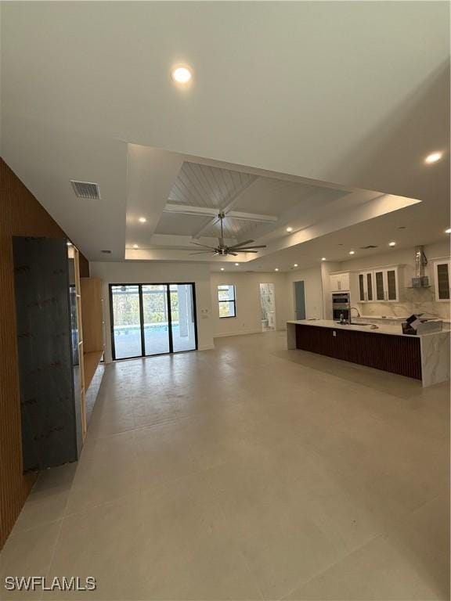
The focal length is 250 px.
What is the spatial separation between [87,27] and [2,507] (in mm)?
2928

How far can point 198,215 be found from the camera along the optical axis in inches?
199

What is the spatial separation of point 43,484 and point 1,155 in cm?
289

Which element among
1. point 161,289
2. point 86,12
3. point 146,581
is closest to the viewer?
point 86,12

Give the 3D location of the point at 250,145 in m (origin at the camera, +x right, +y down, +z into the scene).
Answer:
(0.20, -1.27, 2.02)

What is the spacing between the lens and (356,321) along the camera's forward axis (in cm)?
815

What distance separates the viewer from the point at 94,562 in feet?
5.08

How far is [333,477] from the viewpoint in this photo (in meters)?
2.15

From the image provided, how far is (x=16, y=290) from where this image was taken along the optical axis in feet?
6.95

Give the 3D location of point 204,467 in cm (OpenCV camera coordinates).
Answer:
(-20, 161, 238)

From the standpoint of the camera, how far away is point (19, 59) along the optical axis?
1223 mm

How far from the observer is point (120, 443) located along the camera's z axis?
289 centimetres

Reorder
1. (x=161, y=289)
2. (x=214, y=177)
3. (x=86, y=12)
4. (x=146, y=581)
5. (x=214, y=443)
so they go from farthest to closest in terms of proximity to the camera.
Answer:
1. (x=161, y=289)
2. (x=214, y=177)
3. (x=214, y=443)
4. (x=146, y=581)
5. (x=86, y=12)

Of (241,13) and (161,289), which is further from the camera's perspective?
(161,289)

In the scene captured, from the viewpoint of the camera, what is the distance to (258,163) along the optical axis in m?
2.30

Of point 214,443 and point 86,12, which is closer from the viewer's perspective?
point 86,12

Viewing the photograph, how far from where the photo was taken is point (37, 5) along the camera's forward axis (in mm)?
1009

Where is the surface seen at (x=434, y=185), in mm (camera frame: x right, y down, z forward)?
(2554, -1408, 3010)

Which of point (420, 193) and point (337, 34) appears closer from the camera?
point (337, 34)

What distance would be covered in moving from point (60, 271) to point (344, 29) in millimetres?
2512

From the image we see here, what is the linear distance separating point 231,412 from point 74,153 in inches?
134

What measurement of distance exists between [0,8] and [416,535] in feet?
11.6

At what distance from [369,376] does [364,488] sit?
3.18 m
